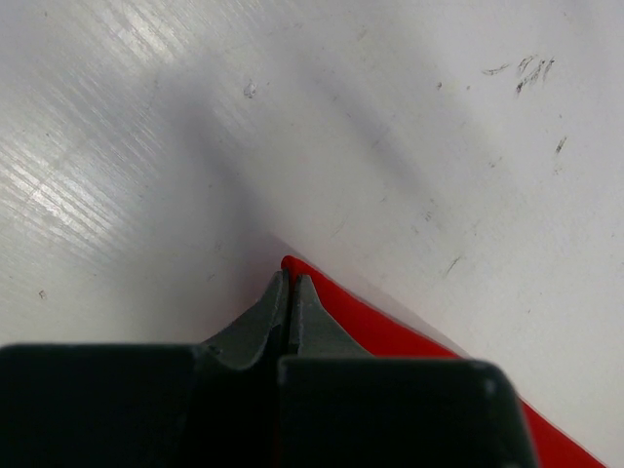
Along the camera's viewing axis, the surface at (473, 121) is 18.8 centimeters out.
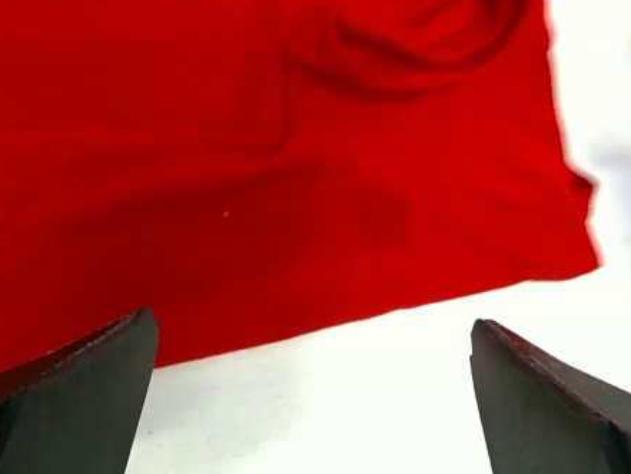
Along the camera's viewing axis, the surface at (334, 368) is 29.3 centimeters out.
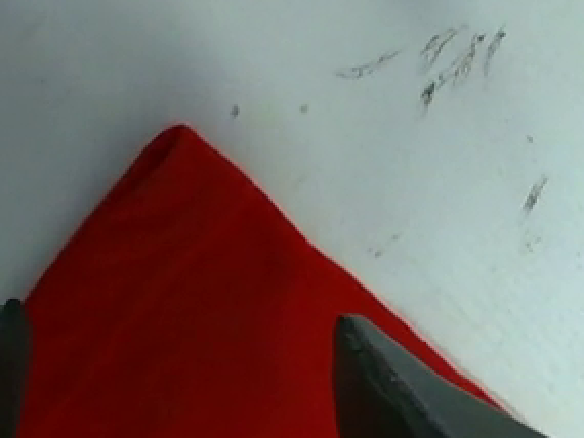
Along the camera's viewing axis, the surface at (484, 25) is 18.7 centimeters out.
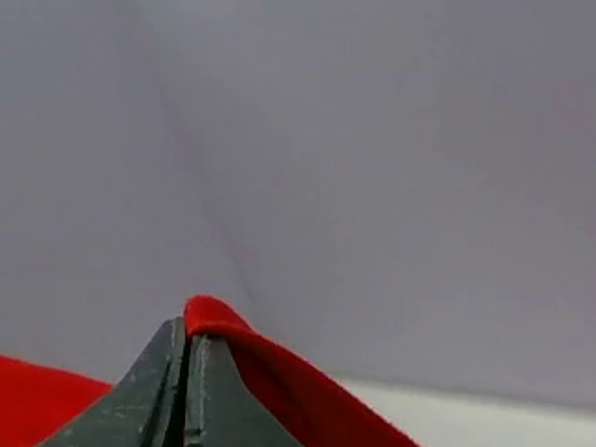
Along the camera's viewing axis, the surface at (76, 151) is 102.0 centimeters out.
